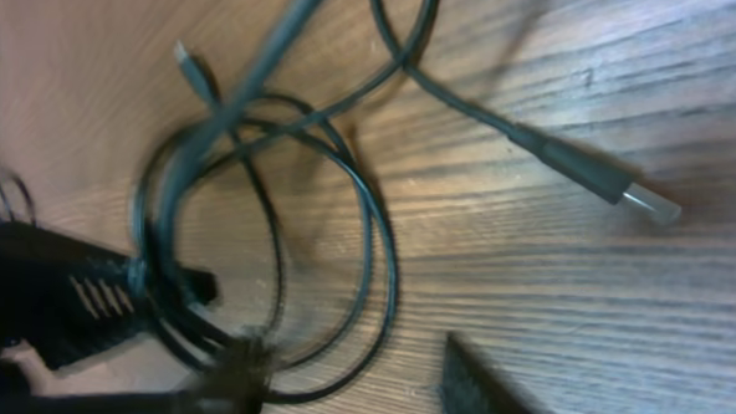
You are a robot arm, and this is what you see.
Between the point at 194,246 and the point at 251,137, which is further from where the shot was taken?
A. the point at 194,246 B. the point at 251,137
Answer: A
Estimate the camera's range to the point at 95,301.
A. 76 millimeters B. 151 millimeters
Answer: B
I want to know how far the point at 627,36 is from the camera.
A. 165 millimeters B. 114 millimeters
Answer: B
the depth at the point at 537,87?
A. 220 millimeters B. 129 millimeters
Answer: B
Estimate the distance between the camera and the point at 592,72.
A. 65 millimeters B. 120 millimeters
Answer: B
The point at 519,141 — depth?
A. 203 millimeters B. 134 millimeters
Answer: B
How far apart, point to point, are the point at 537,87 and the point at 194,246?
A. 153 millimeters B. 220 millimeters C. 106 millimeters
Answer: B
